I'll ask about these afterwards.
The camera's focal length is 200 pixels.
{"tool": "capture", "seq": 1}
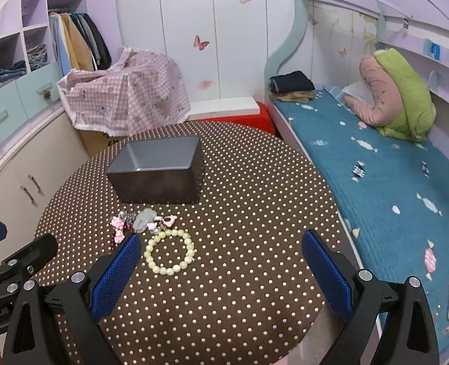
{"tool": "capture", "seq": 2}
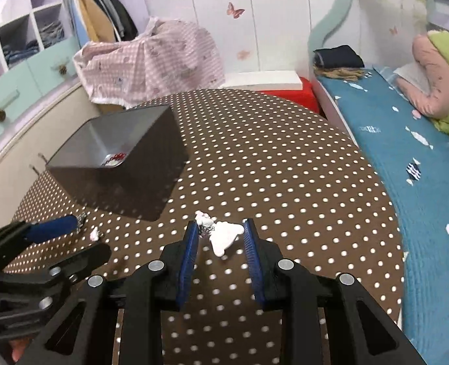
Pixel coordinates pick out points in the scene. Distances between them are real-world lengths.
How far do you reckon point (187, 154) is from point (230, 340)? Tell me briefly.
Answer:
Approximately 18.6 centimeters.
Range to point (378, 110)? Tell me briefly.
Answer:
Close to 73.6 centimeters.
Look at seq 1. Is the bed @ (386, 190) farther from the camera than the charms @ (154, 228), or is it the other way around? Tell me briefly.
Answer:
The bed lies farther out.
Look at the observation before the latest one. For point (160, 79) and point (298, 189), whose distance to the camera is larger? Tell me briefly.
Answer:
point (160, 79)
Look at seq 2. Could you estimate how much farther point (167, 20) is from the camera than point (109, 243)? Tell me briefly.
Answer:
My estimate is 88.7 centimeters.
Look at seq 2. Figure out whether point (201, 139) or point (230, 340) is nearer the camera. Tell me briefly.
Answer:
Point (230, 340) is nearer.
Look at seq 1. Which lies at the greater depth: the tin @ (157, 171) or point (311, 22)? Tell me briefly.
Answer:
Point (311, 22) is deeper.
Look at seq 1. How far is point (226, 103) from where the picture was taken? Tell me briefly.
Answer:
I'd estimate 153.4 centimeters.
